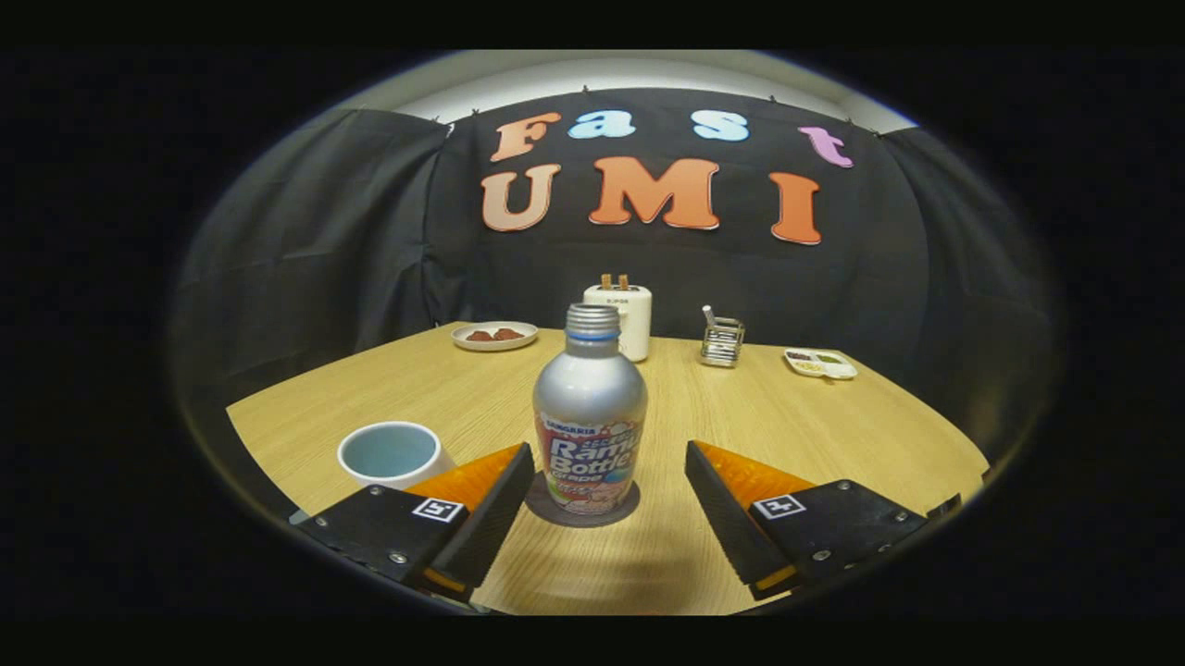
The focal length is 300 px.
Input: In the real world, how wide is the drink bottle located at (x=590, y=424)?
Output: Around 6.3 cm, I'd say.
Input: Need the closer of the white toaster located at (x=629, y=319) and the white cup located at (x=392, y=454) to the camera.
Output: The white cup is nearer the lens.
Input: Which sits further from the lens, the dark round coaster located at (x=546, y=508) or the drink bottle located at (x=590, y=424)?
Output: the dark round coaster
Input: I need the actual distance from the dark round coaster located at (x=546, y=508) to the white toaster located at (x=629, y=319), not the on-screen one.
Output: roughly 42.2 cm
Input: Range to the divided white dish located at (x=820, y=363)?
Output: Close to 49.5 cm.
